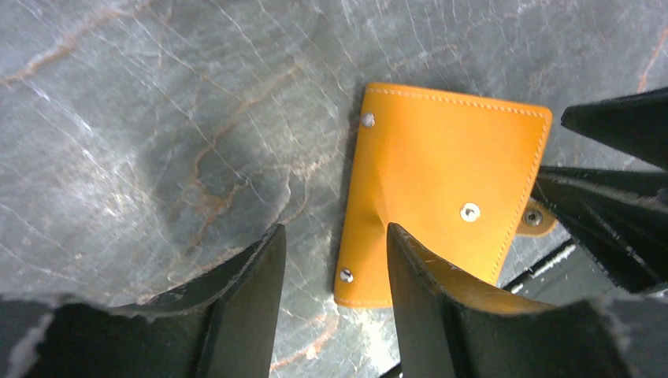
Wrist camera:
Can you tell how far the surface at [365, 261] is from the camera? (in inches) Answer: Roughly 6.3 inches.
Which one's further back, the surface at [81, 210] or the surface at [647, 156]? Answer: The surface at [647, 156].
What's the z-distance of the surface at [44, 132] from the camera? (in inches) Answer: Roughly 4.4 inches.
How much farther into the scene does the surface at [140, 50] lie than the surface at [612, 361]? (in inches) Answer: Roughly 3.4 inches.
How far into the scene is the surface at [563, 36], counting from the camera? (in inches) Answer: Roughly 7.9 inches.
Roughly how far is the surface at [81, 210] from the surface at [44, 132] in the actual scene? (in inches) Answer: Roughly 1.1 inches.
